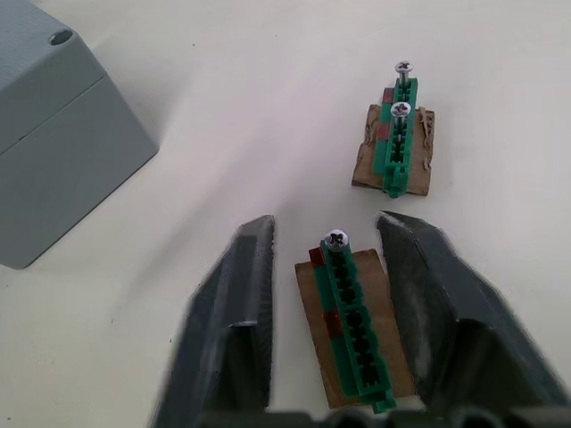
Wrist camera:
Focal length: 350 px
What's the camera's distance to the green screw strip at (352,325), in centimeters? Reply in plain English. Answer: Relative to the camera, the green screw strip at (352,325) sits at a depth of 9.4 centimeters.
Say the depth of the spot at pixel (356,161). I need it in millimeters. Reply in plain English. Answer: Measured from the camera, the spot at pixel (356,161) is 127 millimeters away.
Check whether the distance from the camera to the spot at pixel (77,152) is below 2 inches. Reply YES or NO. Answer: NO
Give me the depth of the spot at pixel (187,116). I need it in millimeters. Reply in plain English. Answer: The distance from the camera to the spot at pixel (187,116) is 149 millimeters.
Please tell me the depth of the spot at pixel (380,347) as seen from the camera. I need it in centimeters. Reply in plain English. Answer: In camera coordinates, the spot at pixel (380,347) has a depth of 9.6 centimeters.
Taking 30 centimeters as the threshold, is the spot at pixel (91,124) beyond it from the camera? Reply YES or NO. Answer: NO
